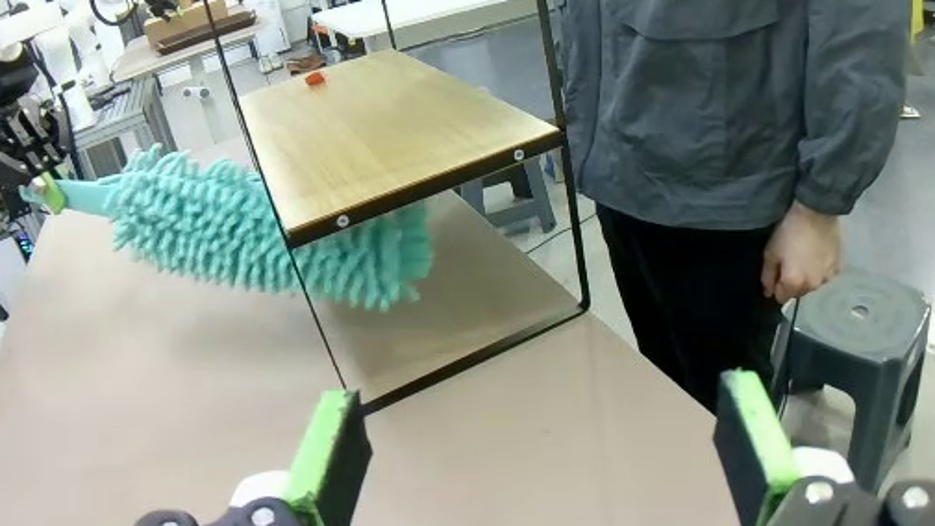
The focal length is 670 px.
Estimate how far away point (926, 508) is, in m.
0.081
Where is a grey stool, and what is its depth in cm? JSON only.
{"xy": [856, 336], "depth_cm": 103.1}
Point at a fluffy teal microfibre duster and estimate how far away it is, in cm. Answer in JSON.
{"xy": [193, 221], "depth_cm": 49.5}
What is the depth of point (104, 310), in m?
0.664
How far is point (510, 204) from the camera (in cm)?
243.7
